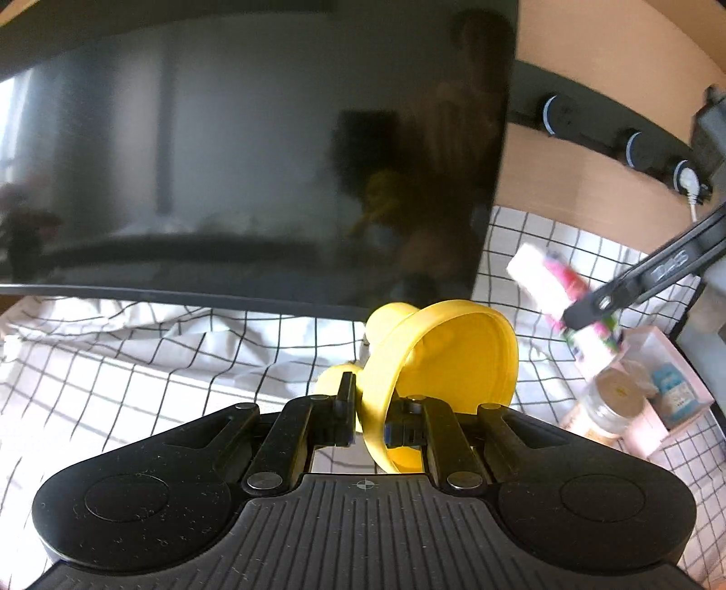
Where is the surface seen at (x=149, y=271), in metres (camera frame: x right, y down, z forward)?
(-0.242, -0.030, 0.326)

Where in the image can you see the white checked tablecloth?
(135, 363)

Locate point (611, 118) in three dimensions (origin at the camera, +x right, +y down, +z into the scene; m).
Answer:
(0.343, -0.250, 0.325)

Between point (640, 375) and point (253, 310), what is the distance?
601 millimetres

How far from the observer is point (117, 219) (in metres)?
0.291

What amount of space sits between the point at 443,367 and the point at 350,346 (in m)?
0.264

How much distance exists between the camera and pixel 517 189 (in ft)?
1.356

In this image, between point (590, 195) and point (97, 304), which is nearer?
point (97, 304)

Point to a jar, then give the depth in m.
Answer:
(612, 400), 0.282 m

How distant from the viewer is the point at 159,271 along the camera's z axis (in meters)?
0.326

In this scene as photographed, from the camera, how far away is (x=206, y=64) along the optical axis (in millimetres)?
223

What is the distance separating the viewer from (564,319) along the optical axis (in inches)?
8.23

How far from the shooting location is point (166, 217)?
0.295 metres

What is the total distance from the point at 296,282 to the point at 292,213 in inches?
2.84

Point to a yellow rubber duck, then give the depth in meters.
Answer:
[453, 354], 0.159 meters

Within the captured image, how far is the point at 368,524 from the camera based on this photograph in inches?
1.89

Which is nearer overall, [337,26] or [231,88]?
[337,26]

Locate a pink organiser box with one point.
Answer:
(654, 390)

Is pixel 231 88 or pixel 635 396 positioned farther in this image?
pixel 635 396

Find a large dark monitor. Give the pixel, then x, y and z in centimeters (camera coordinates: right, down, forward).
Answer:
(254,159), at (-9.8, -12.4, 27.3)

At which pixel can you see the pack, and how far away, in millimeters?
[558, 285], 224 millimeters

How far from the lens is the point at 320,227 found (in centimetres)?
30.6

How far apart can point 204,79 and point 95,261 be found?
0.250m
